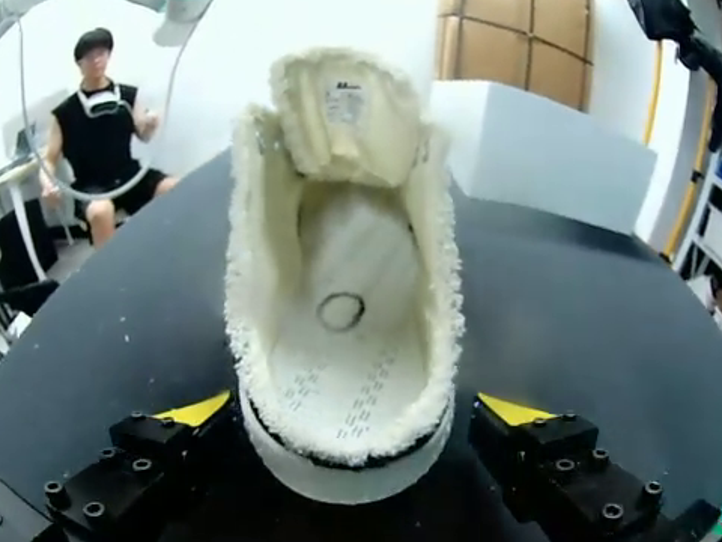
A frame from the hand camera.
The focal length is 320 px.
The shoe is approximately 73 mm in width.
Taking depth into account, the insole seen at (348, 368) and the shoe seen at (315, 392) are 18 mm apart.
